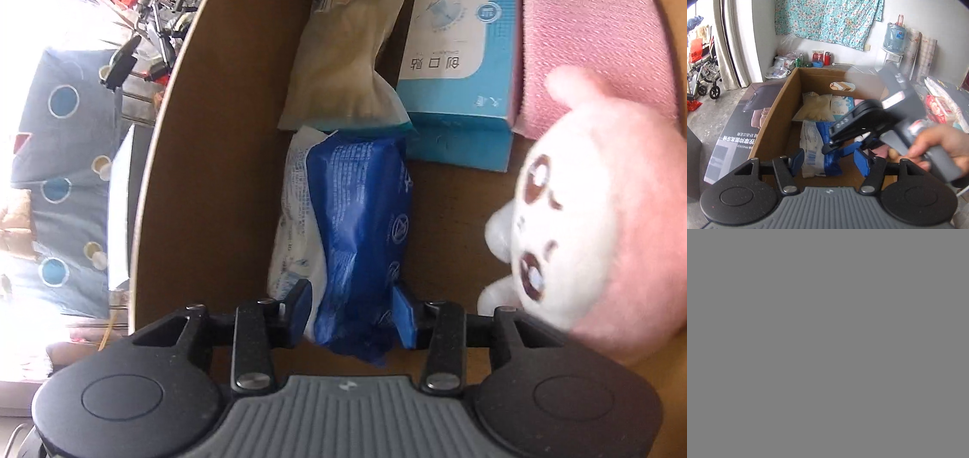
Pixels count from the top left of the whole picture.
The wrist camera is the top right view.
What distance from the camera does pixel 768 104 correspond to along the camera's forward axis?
49.3cm

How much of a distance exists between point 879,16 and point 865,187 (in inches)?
76.00

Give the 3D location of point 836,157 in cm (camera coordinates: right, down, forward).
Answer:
(1.2, 7.2, 24.6)

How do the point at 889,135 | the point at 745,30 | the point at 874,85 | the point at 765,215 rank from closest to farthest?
the point at 765,215, the point at 889,135, the point at 874,85, the point at 745,30

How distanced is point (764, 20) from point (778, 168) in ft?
5.465

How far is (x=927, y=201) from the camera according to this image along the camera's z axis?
4.2 cm

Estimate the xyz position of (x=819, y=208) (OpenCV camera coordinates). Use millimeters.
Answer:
(-5, 39, 49)

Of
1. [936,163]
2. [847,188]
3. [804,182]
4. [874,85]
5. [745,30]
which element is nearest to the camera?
[847,188]

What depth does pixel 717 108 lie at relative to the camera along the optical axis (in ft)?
3.457

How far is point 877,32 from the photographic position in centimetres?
142.3

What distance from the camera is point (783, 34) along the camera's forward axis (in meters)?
1.428

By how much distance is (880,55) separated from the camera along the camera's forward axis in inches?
61.50

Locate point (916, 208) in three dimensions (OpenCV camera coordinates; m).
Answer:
(0.040, 0.041, 0.040)

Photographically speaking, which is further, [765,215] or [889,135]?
[889,135]

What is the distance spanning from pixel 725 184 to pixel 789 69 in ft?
5.561

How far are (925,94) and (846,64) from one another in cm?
144.0

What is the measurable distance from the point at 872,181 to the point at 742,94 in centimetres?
154.3

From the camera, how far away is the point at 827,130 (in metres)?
0.288

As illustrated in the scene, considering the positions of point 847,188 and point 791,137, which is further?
point 791,137

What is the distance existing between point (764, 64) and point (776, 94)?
111.1cm

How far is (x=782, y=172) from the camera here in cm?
7.7

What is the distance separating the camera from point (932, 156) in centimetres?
11.6

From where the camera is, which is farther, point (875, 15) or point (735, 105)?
point (875, 15)
